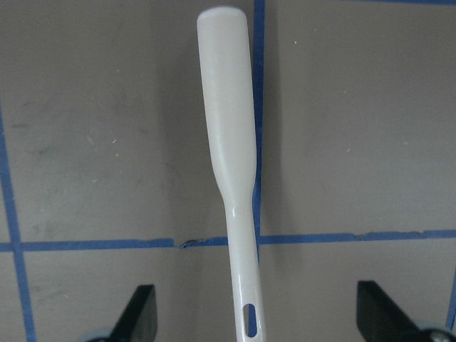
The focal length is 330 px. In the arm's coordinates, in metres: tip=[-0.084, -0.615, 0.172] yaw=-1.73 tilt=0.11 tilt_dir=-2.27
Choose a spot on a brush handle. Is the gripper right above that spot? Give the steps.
Brush handle: pixel (222, 25)
Going straight down, the gripper lands at: (230, 219)
Error right in the picture ≈ -0.002 m
Error up in the picture ≈ 0.152 m
Picture right, in the arm's axes = (cos(yaw), sin(yaw)) = (cos(-1.73), sin(-1.73)) = (-0.159, -0.987)
Picture up, in the arm's axes = (-sin(yaw), cos(yaw)) = (0.987, -0.159)
Move = error right * picture right + error up * picture up = -0.002 * (-0.159, -0.987) + 0.152 * (0.987, -0.159) = (0.150, -0.022) m
New position = tip + move = (-0.084, -0.615) + (0.150, -0.022) = (0.066, -0.637) m
Length of the move = sqrt(0.150^2 + (-0.022)^2) = 0.152 m
Lined up (within 0.02 m)? 0.152 >= 0.02, so no
